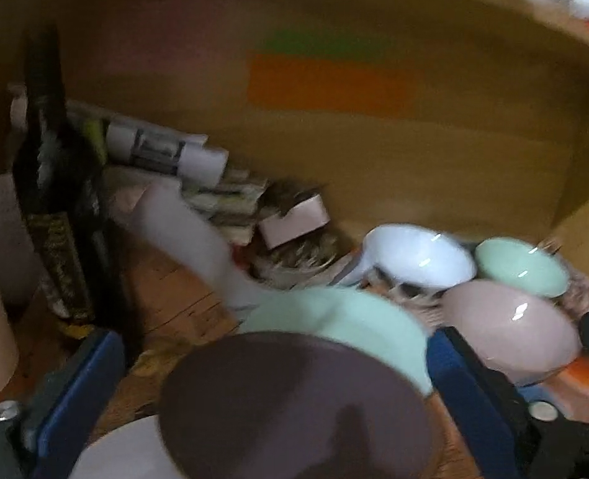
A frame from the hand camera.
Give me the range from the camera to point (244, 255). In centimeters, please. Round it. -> roughly 40 centimeters
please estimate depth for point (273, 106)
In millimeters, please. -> roughly 435 millimeters
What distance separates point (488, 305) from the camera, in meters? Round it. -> roughly 0.39 meters
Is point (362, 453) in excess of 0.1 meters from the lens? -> yes
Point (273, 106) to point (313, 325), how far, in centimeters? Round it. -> roughly 26 centimeters
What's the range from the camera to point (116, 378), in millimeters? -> roughly 99 millimeters
